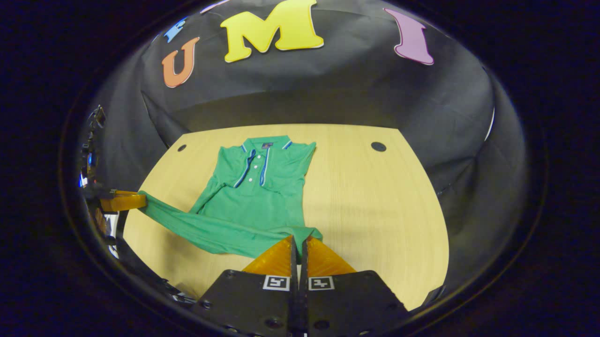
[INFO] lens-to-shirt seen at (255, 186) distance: 14.1 in
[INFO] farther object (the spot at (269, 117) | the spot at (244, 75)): The spot at (269, 117)
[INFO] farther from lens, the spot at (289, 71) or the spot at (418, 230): The spot at (289, 71)
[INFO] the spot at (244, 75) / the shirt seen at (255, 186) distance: 16.8 in
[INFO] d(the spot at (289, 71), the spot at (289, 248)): 19.8 in
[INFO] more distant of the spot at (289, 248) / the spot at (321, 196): The spot at (321, 196)
